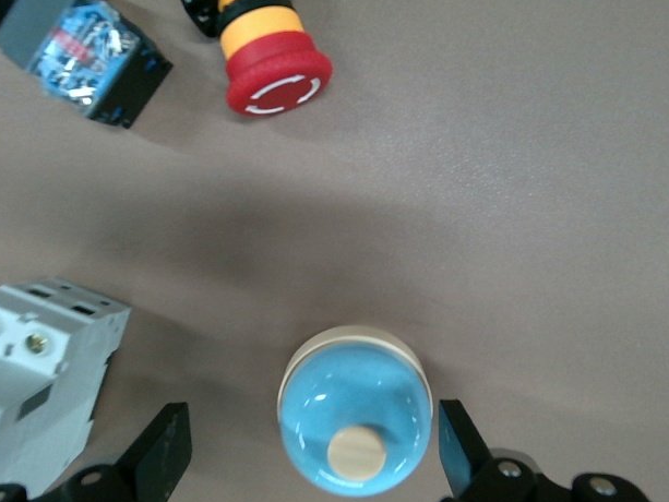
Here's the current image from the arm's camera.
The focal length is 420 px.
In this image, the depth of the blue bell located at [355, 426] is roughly 14 centimetres.
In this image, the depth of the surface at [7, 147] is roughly 17 centimetres.
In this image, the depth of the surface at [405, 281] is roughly 17 centimetres.
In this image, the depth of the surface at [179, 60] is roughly 17 centimetres.
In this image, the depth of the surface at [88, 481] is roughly 10 centimetres.
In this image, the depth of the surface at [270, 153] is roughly 17 centimetres.
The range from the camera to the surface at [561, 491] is 10 centimetres.
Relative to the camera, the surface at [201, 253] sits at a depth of 18 centimetres.
